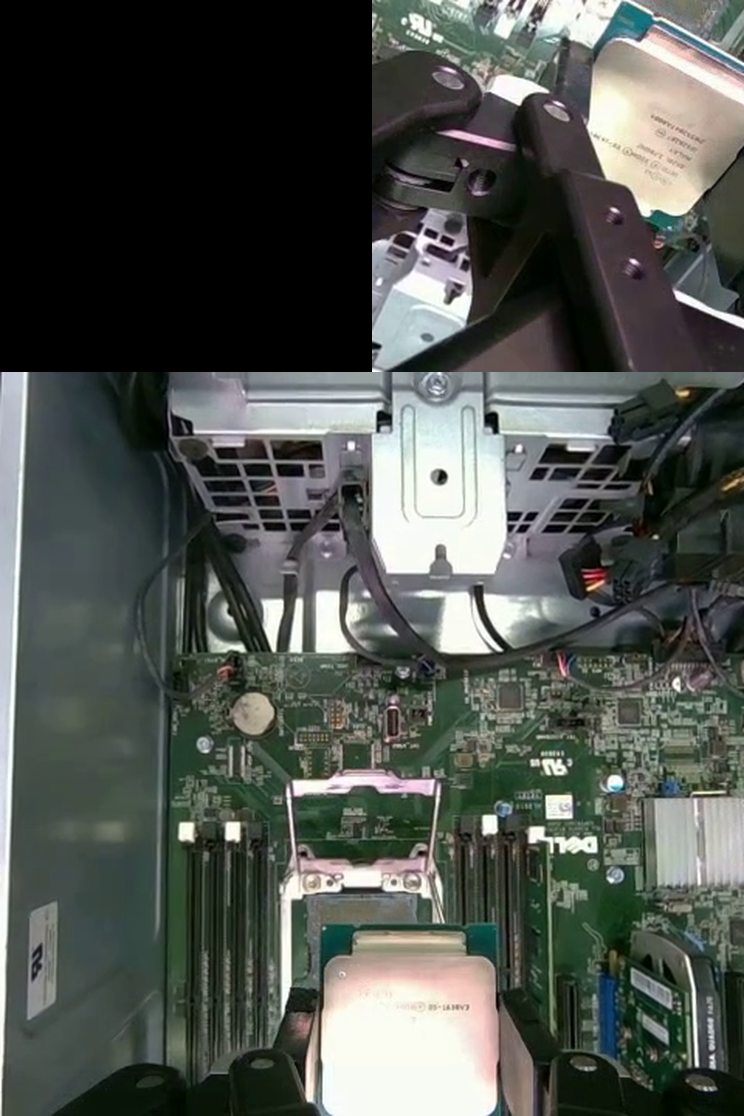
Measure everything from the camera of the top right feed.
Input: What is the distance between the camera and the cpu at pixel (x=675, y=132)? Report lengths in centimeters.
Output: About 14.4 cm
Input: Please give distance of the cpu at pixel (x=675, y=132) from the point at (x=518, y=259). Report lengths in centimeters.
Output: About 6.4 cm
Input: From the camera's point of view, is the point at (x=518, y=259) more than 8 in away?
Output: Nope
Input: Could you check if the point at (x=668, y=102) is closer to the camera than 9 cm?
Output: Nope
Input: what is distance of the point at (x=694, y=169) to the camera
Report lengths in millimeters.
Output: About 150 mm
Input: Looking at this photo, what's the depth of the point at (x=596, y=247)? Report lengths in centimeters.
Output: About 7.8 cm
